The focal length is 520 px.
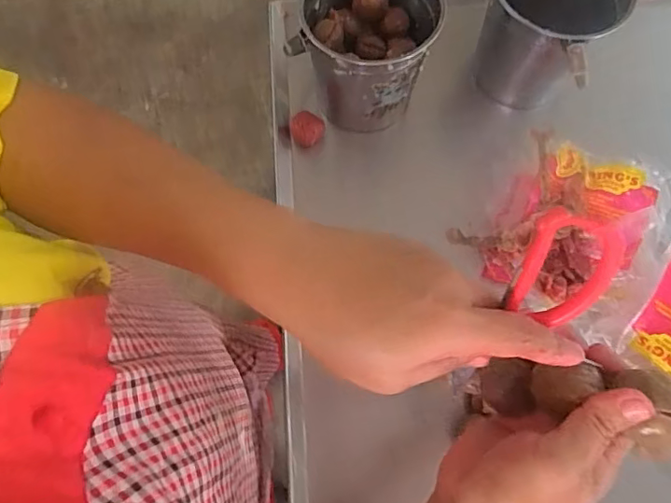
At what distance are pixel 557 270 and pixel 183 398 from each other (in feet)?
1.218

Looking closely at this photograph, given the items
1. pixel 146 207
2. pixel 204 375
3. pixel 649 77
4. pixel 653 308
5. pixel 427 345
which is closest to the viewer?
pixel 427 345

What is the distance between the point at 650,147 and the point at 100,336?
581mm

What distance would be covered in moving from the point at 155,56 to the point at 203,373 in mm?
1506

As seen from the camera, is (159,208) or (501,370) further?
(501,370)

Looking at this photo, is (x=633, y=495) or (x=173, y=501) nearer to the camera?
(x=173, y=501)

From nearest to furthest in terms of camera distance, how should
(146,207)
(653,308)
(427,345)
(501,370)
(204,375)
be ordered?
(427,345), (146,207), (501,370), (204,375), (653,308)

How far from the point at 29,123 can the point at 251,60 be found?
1.460 meters

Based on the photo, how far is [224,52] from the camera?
160.2 centimetres

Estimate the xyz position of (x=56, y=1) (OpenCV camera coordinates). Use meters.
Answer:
(-0.916, -0.821, 1.624)

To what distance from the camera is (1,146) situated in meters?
0.258

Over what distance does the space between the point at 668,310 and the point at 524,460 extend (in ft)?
0.968

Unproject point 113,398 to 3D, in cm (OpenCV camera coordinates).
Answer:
(-10.5, 6.9, 25.2)

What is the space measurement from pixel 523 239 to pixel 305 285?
340 millimetres

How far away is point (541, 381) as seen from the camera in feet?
0.966

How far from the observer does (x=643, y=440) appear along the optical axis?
277mm

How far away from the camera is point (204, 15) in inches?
61.58

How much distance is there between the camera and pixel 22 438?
8.09 inches

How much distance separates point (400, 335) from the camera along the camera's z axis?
0.233 meters

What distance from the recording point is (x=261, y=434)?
0.521m

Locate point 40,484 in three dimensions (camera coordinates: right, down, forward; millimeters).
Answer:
(-110, 86, 201)

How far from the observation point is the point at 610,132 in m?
0.572

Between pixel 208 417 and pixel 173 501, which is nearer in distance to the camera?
pixel 173 501
